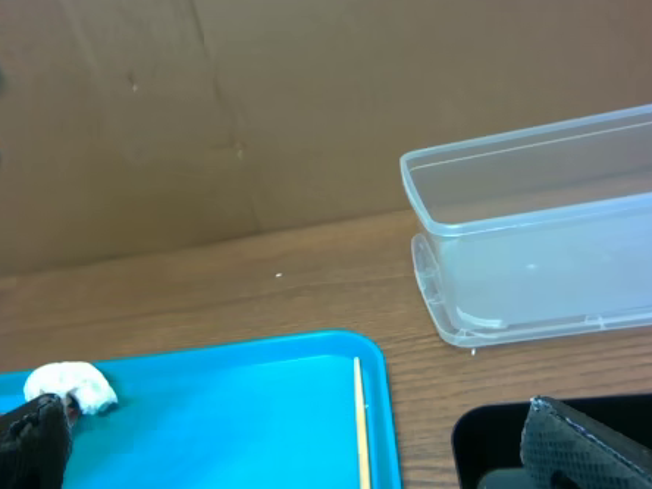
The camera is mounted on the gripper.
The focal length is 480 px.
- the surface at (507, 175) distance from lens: 48.5 cm
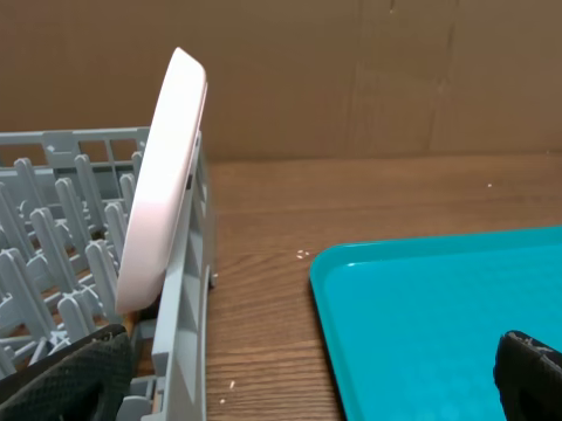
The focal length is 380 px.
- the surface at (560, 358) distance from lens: 7.1 cm
